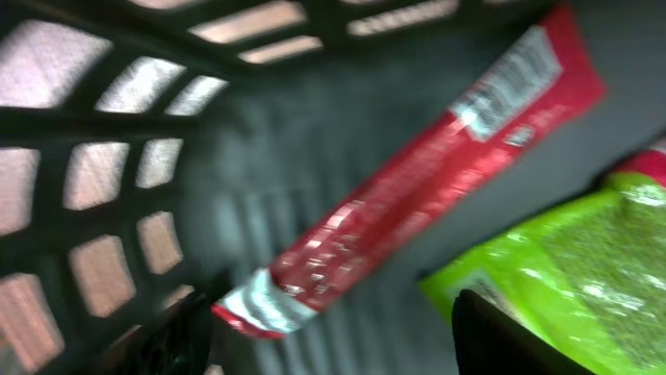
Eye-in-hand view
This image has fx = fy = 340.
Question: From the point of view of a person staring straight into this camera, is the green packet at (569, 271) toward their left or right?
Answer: Left

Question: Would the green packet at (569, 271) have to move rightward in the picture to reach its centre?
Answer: No

